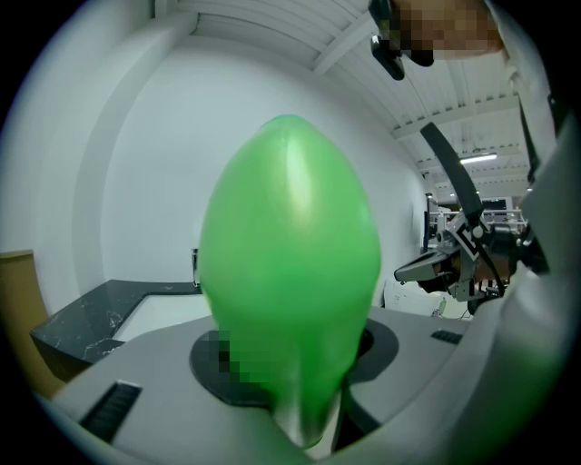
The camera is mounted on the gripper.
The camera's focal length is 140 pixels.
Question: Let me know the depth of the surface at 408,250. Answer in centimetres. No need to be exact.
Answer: 203 centimeters

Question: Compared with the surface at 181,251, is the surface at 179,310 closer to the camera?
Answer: yep

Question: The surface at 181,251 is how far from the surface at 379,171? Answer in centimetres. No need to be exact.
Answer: 191 centimeters

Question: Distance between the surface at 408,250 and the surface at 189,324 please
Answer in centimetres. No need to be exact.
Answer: 299 centimeters

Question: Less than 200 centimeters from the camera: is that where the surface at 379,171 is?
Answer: yep

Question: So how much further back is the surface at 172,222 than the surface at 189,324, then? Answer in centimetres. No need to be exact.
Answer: 21 centimeters

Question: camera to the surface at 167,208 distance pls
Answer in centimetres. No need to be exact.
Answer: 48 centimeters

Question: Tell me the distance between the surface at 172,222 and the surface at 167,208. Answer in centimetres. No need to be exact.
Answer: 7 centimeters

